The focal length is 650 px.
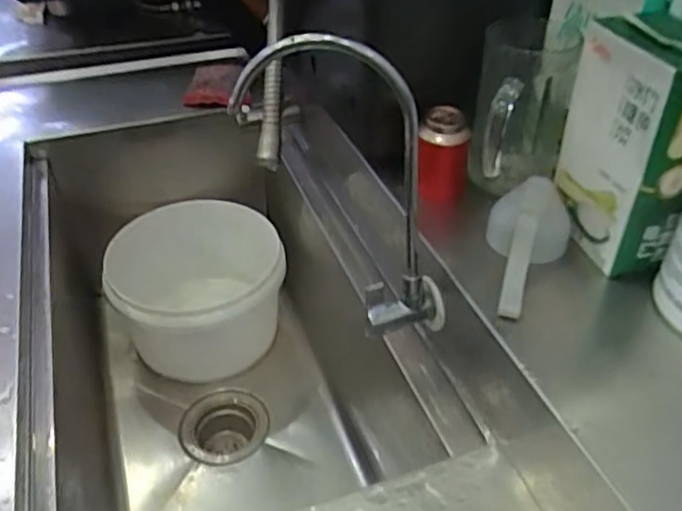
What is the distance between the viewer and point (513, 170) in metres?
0.570

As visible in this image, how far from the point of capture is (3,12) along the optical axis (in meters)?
1.468

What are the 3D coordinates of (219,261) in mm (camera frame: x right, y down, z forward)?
(-191, 10, 1028)

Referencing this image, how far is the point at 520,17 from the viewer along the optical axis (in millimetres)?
537

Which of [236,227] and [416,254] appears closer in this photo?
[416,254]

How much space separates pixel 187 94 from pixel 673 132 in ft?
2.325

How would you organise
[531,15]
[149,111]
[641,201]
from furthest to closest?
[149,111] → [531,15] → [641,201]

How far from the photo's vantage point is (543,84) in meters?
0.535

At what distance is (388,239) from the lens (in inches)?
25.72

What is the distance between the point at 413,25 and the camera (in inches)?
26.46

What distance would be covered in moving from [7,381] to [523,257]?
0.426m

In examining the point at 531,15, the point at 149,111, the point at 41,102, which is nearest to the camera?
the point at 531,15

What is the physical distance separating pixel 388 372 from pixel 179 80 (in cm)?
58.8

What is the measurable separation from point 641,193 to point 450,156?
0.544 ft

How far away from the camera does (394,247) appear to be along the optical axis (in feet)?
2.127

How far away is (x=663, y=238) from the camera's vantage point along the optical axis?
0.468 metres

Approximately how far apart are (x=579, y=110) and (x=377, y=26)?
0.232 m

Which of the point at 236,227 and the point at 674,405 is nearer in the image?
the point at 674,405

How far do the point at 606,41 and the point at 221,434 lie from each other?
2.322 feet

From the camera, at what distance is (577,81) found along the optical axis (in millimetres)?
486

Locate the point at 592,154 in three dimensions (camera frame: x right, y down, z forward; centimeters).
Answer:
(18.4, -7.4, 47.8)

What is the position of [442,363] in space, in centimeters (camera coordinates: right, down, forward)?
(8.6, 9.2, 55.3)

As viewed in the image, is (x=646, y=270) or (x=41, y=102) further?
(x=41, y=102)
